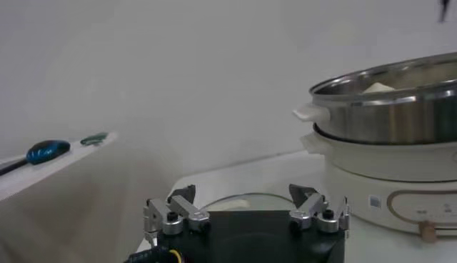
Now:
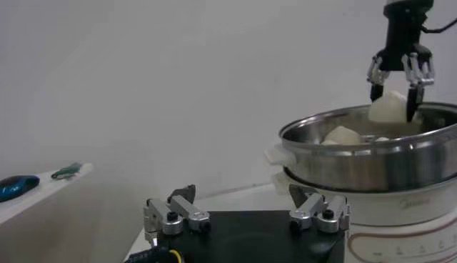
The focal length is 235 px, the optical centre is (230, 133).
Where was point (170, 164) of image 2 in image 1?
[193, 133]
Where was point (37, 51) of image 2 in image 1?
[59, 20]
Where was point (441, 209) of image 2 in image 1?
out of view
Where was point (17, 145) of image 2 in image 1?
[48, 116]
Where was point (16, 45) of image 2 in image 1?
[39, 15]
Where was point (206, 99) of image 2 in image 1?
[227, 65]
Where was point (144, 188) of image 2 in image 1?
[168, 157]
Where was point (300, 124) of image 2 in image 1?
[333, 84]
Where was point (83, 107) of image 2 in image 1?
[106, 77]
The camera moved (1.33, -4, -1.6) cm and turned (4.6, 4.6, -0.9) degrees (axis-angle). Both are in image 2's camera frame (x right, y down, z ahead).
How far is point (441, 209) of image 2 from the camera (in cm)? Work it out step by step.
Same point in image 1: out of view, so can't triangulate
Depth by eye ≈ 32.1 cm
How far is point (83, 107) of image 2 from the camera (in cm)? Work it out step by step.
Same point in image 1: (106, 77)
Lens distortion: small
Corrected for the turn = (106, 77) rotated by (-4.6, -4.6, 0.9) degrees = (84, 92)
Disparity in y = 92 − 107 = -15 px
Pixels from centre = 92 − 133 = -41 px
Depth = (focal length × move down − pixels from centre × move ahead) ÷ disparity = (235 × (-4) − (-41) × (-1.6)) ÷ (-15) = (-940 − 65.6) ÷ (-15) = -1005.6 ÷ (-15) = 67.0 cm
